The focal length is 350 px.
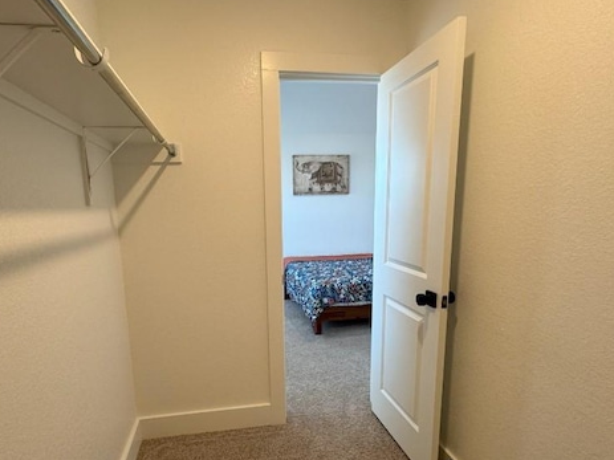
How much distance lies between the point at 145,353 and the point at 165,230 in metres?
0.70

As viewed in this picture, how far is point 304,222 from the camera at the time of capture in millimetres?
5075

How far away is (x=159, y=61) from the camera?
171 cm

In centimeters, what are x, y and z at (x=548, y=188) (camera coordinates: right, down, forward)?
(76, -12, 123)

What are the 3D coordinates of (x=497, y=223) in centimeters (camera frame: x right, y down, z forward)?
(71, -1, 142)

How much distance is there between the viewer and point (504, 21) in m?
1.42

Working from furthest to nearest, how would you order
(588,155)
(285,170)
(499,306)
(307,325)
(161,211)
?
(285,170)
(307,325)
(161,211)
(499,306)
(588,155)

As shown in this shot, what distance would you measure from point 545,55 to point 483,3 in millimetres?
415

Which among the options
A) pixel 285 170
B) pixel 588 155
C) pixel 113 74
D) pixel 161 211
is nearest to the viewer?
pixel 113 74

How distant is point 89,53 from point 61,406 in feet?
3.30

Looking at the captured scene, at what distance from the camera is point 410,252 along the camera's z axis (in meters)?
1.74

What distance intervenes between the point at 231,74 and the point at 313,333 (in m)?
2.51

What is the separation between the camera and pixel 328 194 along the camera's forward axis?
204 inches

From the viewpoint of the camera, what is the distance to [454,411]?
1642 millimetres

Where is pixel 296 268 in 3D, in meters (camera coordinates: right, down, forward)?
(-0.15, 0.47, 4.13)

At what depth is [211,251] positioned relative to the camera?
1838 mm

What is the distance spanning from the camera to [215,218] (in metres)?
1.83

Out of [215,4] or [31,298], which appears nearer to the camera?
[31,298]

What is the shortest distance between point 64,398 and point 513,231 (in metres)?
1.64

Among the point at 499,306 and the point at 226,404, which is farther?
the point at 226,404

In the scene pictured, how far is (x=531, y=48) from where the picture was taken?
4.31ft

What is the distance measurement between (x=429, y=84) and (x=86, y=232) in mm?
1542

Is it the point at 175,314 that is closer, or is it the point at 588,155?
the point at 588,155
